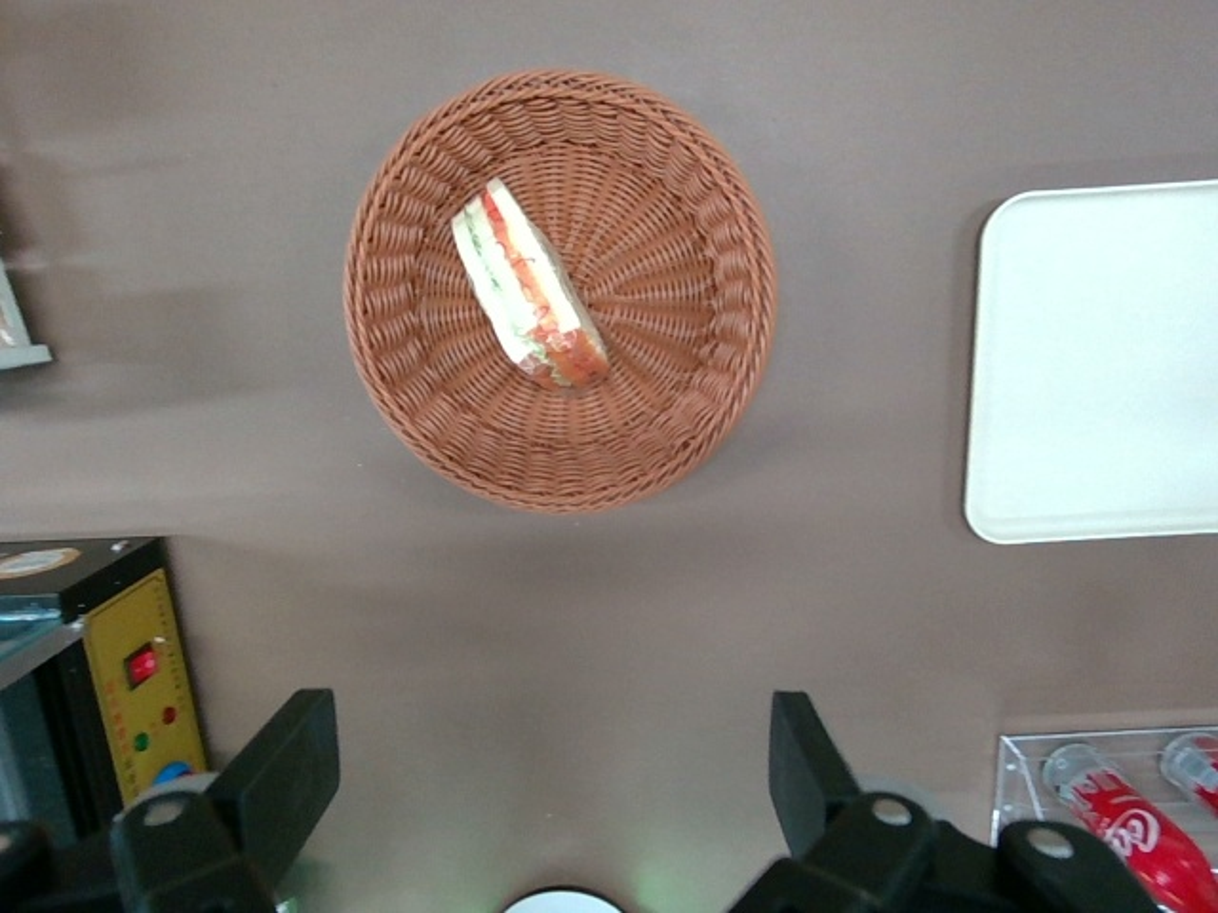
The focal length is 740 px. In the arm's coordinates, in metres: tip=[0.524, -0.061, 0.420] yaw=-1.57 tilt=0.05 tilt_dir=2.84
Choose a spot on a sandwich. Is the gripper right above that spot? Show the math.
Sandwich: pixel (528, 286)
Spot straight below the gripper: (603, 419)
Error right in the image ≈ -0.043 m
Error up in the image ≈ 0.097 m
Image right, in the arm's axes = (cos(yaw), sin(yaw)) = (cos(-1.57), sin(-1.57)) = (0.001, -1.000)
Image up, in the arm's axes = (-sin(yaw), cos(yaw)) = (1.000, 0.001)
Move = error right * image right + error up * image up = -0.043 * (0.001, -1.000) + 0.097 * (1.000, 0.001) = (0.097, 0.043) m
Target = tip + move = (0.524, -0.061) + (0.097, 0.043) = (0.621, -0.018) m
Length of the move = sqrt(0.097^2 + 0.043^2) = 0.106 m
Lined up (within 0.02 m)? 0.106 >= 0.02, so no
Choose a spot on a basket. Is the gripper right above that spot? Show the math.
Basket: pixel (705, 379)
Spot straight below the gripper: (603, 419)
Error right in the image ≈ 0.074 m
Error up in the image ≈ 0.032 m
Image right, in the arm's axes = (cos(yaw), sin(yaw)) = (cos(-1.57), sin(-1.57)) = (0.001, -1.000)
Image up, in the arm's axes = (-sin(yaw), cos(yaw)) = (1.000, 0.001)
Move = error right * image right + error up * image up = 0.074 * (0.001, -1.000) + 0.032 * (1.000, 0.001) = (0.032, -0.074) m
Target = tip + move = (0.524, -0.061) + (0.032, -0.074) = (0.556, -0.135) m
Length of the move = sqrt(0.032^2 + (-0.074)^2) = 0.081 m
Lined up (within 0.02 m)? 0.081 >= 0.02, so no
